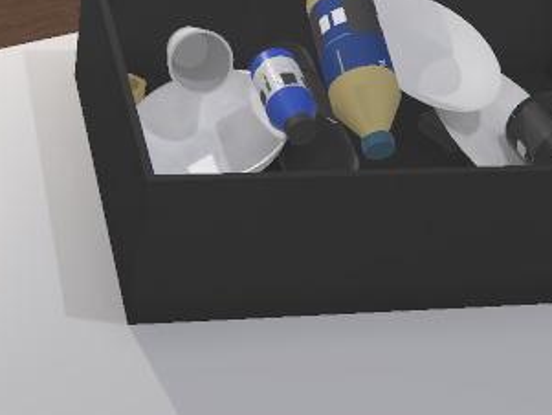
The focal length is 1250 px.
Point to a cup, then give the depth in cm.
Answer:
(198, 61), 136.8 cm

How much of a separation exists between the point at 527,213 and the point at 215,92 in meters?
0.37

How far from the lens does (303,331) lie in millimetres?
1179

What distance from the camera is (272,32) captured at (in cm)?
145.3

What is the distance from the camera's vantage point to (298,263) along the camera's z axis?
3.760 ft

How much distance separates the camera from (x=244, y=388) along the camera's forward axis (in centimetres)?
111.2

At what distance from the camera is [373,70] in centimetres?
121.2

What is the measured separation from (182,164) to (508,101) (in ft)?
1.30

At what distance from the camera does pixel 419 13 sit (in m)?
1.40

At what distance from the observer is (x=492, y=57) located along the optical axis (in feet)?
4.55

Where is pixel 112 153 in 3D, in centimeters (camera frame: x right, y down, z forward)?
(-15.6, -5.2, 119.6)

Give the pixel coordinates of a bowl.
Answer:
(209, 129)

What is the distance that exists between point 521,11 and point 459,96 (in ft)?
0.78

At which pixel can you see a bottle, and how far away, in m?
(356, 61), 1.217 m

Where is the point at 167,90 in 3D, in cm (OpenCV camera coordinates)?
(-11.7, -12.6, 135.5)

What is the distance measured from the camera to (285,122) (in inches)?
48.26

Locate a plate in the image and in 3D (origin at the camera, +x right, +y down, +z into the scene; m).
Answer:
(437, 54), at (0.175, -0.167, 1.382)
